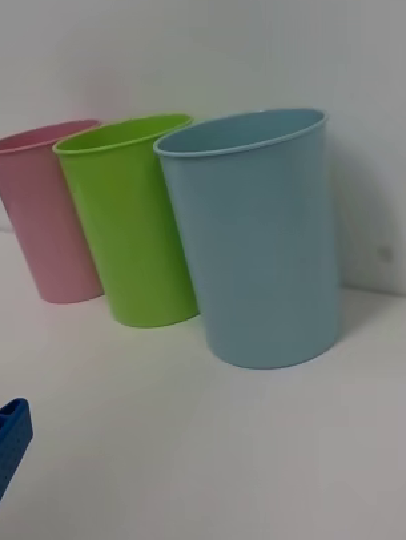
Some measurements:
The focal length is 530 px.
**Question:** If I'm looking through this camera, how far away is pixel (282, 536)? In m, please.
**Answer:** Measured from the camera, pixel (282, 536) is 0.350 meters away.

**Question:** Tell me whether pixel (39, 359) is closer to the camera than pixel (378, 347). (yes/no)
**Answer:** No.

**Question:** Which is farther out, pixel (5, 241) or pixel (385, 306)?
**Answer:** From the camera's viewpoint, the farther of pixel (5, 241) and pixel (385, 306) is pixel (5, 241).

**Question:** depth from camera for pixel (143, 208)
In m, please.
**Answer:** The distance between the camera and pixel (143, 208) comes out to 0.569 meters.

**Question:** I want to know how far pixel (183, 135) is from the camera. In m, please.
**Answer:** The depth of pixel (183, 135) is 0.539 meters.

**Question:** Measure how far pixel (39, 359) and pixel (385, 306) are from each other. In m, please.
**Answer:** Straight-line distance, pixel (39, 359) to pixel (385, 306): 0.402 meters.

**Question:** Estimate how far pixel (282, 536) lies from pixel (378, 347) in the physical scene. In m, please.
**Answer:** distance from pixel (378, 347) to pixel (282, 536) is roughly 0.226 meters

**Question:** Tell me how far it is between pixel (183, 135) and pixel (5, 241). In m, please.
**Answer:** Pixel (5, 241) lies at a distance from pixel (183, 135) of about 0.647 meters.

